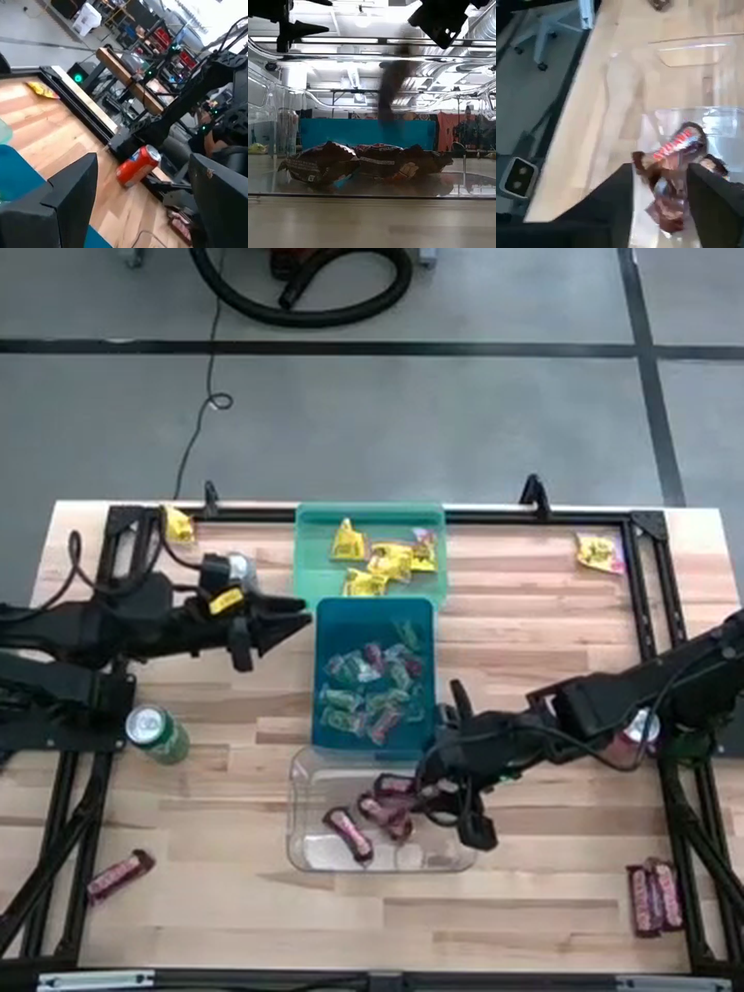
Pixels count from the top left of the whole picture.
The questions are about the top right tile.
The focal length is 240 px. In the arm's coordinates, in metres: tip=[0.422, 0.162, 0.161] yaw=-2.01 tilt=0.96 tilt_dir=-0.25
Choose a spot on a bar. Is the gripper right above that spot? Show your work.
Bar: pixel (675, 147)
Where the gripper would land: (694, 235)
Offset right in the picture ≈ -0.009 m
Offset up in the picture ≈ 0.087 m
Picture right, in the arm's axes = (cos(yaw), sin(yaw)) = (cos(-2.01), sin(-2.01)) = (-0.425, -0.905)
Picture up, in the arm's axes = (-sin(yaw), cos(yaw)) = (0.905, -0.425)
Move = offset right · picture right + offset up · picture up = -0.009 · (-0.425, -0.905) + 0.087 · (0.905, -0.425) = (0.083, -0.029) m
Target = tip + move = (0.422, 0.162) + (0.083, -0.029) = (0.505, 0.133) m
Length of the move = √(0.083² + (-0.029)²) = 0.088 m
Lined up (within 0.02 m)? 0.088 ≥ 0.02, so no
